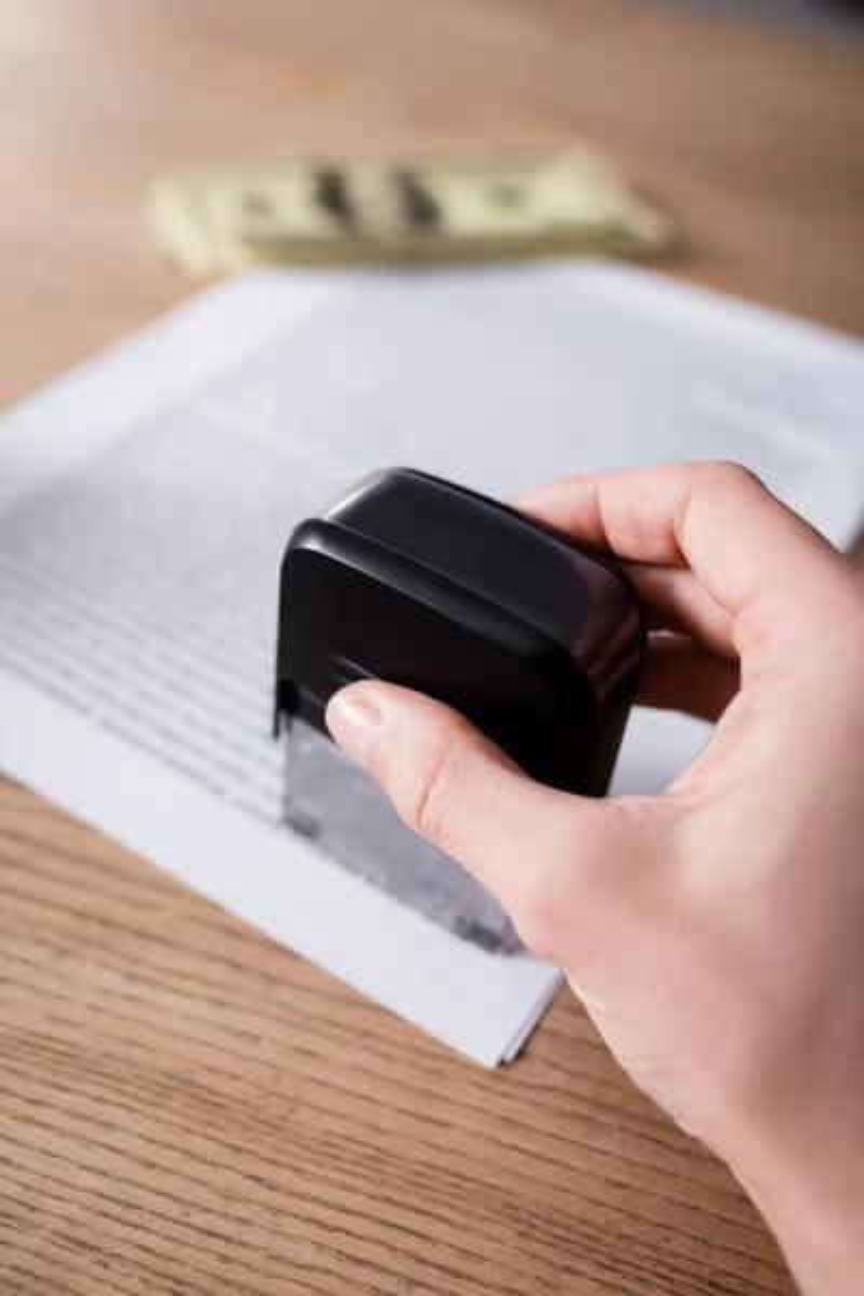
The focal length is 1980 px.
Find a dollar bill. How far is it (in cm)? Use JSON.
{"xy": [400, 210], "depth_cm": 58.5}
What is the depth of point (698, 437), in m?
0.509
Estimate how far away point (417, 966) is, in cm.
36.1
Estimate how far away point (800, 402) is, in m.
0.531
